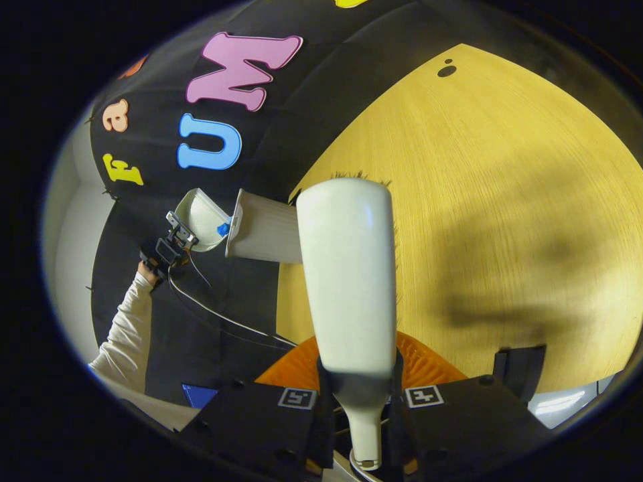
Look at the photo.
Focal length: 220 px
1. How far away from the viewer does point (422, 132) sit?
34.7 cm
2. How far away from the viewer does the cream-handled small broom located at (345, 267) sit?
8.2 cm
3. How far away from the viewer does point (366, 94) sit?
54.4 cm
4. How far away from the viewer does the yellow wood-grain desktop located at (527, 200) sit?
15.6 cm
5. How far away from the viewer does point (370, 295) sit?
8.2 cm
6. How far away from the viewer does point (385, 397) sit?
8.5 cm
